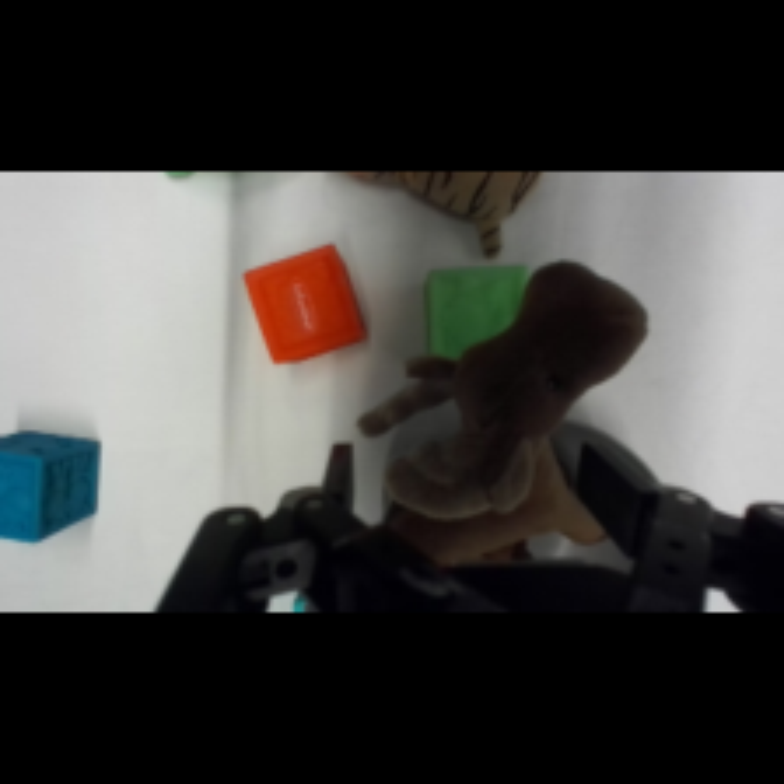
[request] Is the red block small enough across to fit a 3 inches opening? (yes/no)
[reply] yes
